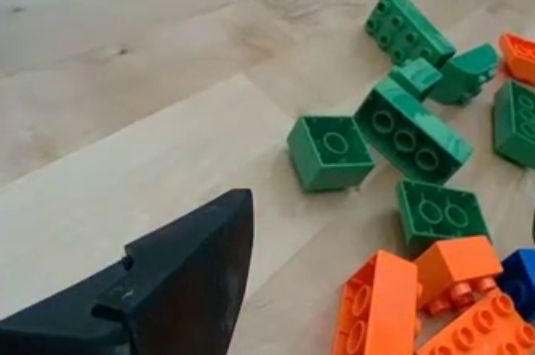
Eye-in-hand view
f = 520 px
If the aim is to nudge the orange block at x=377, y=330 so it ends up nearer the blue block at x=522, y=282, should the gripper contact the orange block at x=377, y=330 on its left or right side from the camera's perspective?
=> Left.
Of the two sideways gaps around the blue block at x=522, y=282, is the gap to the left border the smaller one?
=> No.
